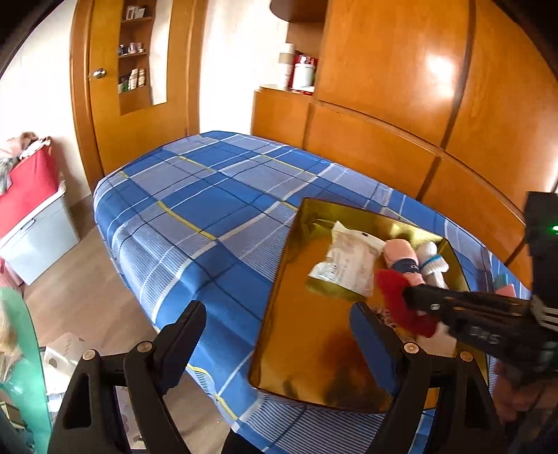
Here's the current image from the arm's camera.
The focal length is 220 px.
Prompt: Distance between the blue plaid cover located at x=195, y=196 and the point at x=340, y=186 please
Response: 0.313 m

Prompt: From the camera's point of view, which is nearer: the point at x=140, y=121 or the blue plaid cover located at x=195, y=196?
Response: the blue plaid cover located at x=195, y=196

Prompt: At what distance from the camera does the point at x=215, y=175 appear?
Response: 0.437 m

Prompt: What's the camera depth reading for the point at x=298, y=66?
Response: 0.643 m

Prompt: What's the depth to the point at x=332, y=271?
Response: 0.251 m

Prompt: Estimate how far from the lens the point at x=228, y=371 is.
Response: 0.182 m

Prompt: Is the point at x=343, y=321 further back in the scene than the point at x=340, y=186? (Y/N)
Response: N

